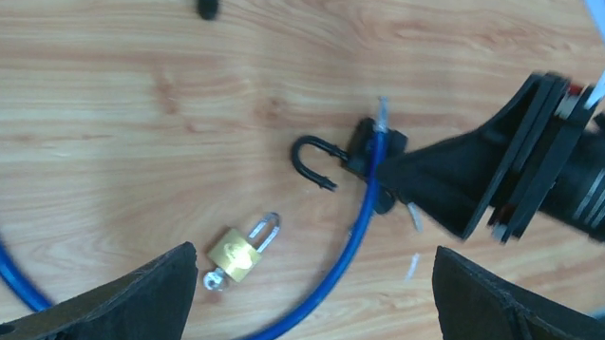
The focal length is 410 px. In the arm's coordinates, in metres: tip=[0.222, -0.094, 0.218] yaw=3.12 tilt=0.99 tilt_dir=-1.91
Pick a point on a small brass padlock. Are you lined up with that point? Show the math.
Small brass padlock: at (235, 255)
Going straight down, the gripper lands at: (203, 233)
Offset right in the image ≈ 0.023 m
Offset up in the image ≈ -0.017 m
Image right, in the arm's axes = (cos(yaw), sin(yaw)) = (cos(3.12), sin(3.12)) = (-1.000, 0.022)
Image up, in the arm's axes = (-sin(yaw), cos(yaw)) = (-0.022, -1.000)
Move = offset right × image right + offset up × image up = 0.023 × (-1.000, 0.022) + (-0.017) × (-0.022, -1.000) = (-0.023, 0.018) m
Target = tip + move = (0.222, -0.094) + (-0.023, 0.018) = (0.199, -0.076) m
Distance to move = √((-0.023)² + 0.018²) = 0.029 m
Lined up (within 0.02 m)? 0.029 ≥ 0.02, so no
